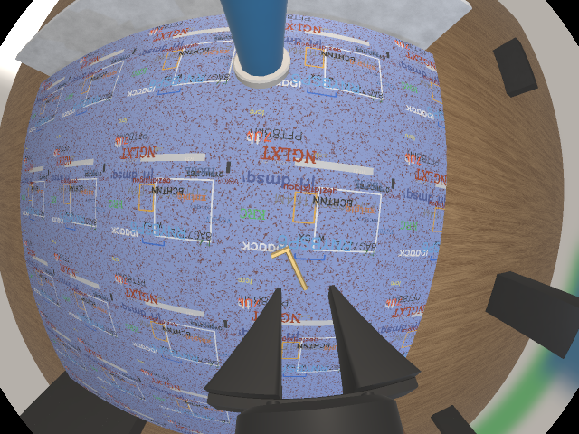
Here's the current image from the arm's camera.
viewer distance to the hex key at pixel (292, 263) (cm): 30
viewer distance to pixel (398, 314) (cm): 33
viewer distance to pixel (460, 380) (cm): 123
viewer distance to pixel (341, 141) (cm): 29
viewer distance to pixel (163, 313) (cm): 30
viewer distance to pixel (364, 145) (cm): 30
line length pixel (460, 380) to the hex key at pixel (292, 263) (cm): 274
